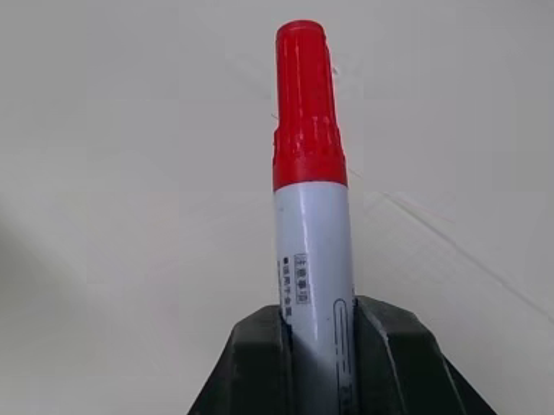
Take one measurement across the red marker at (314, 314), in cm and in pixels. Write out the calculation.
Actual span ≈ 1.1 cm
Endpoints: (283, 317), (352, 312)
Span in pixels = sqrt((352 - 283)^2 + (317 - 312)^2) = 69 px
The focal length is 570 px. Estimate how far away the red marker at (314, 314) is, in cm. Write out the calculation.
Distance = focal length * actual span / span in pixels = 570 * 1.1 / 69 = 9.1 cm
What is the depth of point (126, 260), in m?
0.18
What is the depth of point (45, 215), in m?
0.18
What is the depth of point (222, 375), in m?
0.08
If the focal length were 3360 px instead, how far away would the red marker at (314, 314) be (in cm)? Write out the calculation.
Distance = focal length * actual span / span in pixels = 3360 * 1.1 / 69 = 53.6 cm
